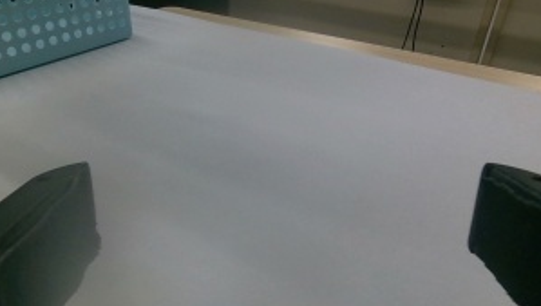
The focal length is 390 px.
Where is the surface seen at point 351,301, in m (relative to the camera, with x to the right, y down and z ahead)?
(0.036, 0.066, 0.178)

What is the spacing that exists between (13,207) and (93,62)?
0.397m

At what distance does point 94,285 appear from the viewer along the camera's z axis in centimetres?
17.9

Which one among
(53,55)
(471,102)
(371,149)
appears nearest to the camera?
(371,149)

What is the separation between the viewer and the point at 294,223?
0.218 m

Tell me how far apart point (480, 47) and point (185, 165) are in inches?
54.34

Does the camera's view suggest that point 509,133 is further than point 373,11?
No

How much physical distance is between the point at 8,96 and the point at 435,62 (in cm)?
46.4

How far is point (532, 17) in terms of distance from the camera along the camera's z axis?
125.3 cm

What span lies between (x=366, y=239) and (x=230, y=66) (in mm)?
259

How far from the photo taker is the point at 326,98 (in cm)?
34.8

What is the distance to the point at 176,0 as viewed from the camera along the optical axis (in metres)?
1.194

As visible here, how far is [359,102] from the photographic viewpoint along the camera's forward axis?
342 mm

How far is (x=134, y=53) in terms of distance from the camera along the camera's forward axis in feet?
1.457

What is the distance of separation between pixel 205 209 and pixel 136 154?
0.076 meters

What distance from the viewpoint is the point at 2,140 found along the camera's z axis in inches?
11.14

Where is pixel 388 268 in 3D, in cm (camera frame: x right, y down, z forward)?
(5.6, 5.6, 19.4)

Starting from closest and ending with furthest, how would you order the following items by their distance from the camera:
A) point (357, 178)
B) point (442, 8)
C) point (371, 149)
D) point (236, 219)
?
point (236, 219) → point (357, 178) → point (371, 149) → point (442, 8)

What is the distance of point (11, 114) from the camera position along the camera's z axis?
1.040 ft

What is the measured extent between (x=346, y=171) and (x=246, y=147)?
0.070 meters

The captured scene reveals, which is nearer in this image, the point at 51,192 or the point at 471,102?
the point at 51,192

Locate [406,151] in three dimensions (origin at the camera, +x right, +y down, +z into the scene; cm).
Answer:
(9.3, -0.1, 27.8)

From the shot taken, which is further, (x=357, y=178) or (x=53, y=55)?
(x=53, y=55)
